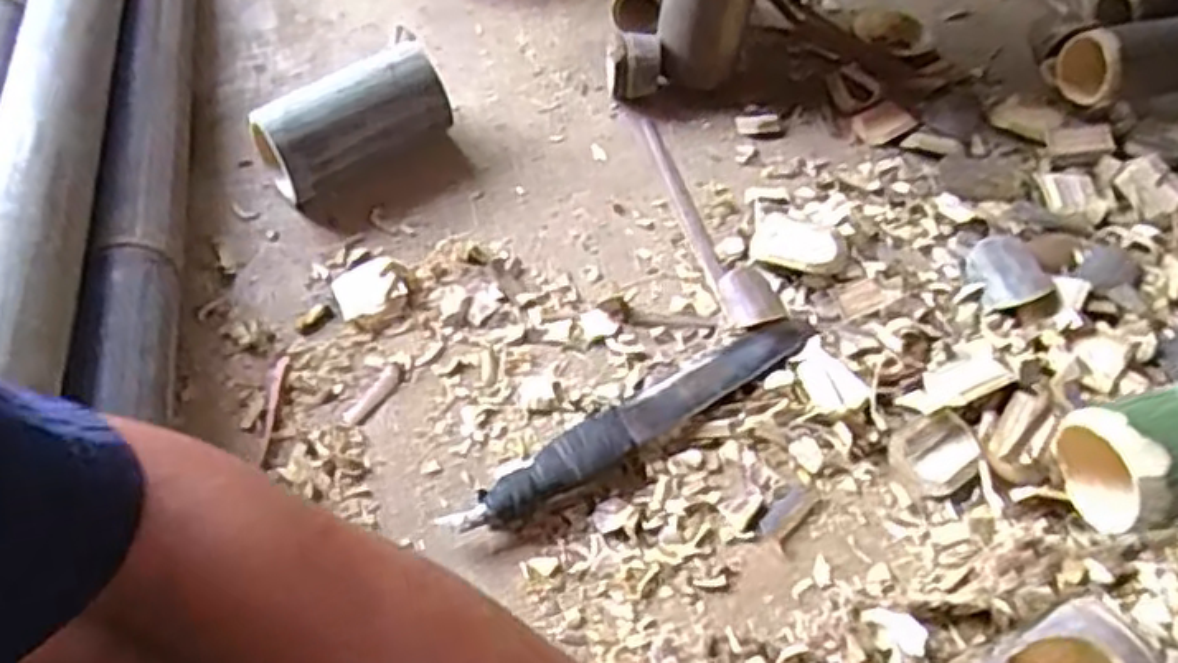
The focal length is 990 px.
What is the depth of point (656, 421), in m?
0.65
